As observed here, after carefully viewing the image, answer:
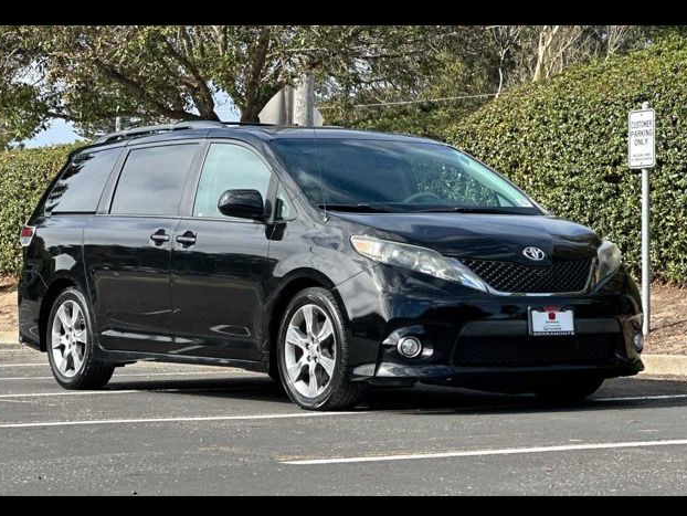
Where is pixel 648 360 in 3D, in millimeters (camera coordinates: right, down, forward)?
(2502, 841, 12902)

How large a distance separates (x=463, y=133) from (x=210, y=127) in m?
8.46

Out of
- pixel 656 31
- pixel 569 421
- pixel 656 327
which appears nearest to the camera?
pixel 569 421

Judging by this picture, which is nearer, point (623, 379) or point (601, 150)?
point (623, 379)

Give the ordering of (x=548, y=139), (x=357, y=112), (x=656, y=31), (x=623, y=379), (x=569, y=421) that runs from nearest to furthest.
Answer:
(x=569, y=421)
(x=623, y=379)
(x=548, y=139)
(x=656, y=31)
(x=357, y=112)

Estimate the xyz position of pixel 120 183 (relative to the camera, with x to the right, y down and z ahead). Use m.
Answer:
(-1.62, -0.54, 11.45)

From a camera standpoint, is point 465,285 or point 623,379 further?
point 623,379

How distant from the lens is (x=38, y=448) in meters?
7.80

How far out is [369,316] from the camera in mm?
9031

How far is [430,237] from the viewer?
9.10 metres

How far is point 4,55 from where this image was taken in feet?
85.1

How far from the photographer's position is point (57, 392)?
443 inches

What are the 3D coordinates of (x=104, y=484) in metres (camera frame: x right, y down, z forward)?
(-0.99, 0.94, 6.54)

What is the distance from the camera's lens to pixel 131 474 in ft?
22.4

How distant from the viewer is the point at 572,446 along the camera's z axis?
7.60m

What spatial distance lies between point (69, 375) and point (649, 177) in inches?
278

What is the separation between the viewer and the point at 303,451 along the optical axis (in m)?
7.58

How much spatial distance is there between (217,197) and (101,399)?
63.0 inches

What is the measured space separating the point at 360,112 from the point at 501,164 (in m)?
22.1

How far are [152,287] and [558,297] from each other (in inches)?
114

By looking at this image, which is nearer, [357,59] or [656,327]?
[656,327]

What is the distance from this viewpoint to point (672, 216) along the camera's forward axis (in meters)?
15.9

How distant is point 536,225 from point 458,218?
1.58ft
